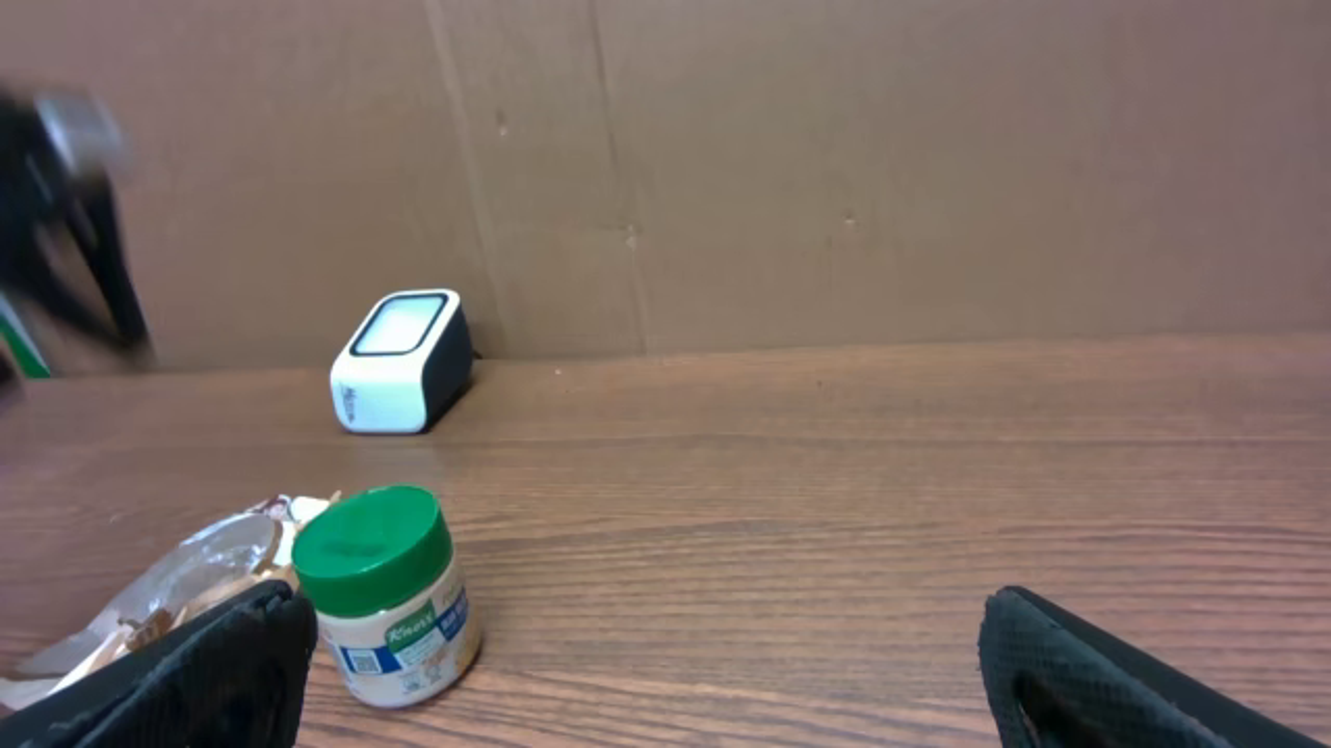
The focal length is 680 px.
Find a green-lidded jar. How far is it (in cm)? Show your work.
Pixel: (371, 553)
Opposite edges: (352, 496), (425, 698)
Size in pixels = sqrt((425 - 352)**2 + (698 - 496)**2) = 215 px
True size ~ 10.0 cm
Distance from the camera = focal length * true size / size in pixels = 680 * 10.0 / 215 = 31.6 cm
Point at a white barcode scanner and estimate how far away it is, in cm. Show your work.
Pixel: (400, 377)
Opposite edges: (335, 361), (471, 361)
Size in pixels = 471 - 335 = 136 px
True size ~ 11.5 cm
Distance from the camera = focal length * true size / size in pixels = 680 * 11.5 / 136 = 57.5 cm
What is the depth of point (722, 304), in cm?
63.2
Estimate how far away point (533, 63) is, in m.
0.573
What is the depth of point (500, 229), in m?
0.648
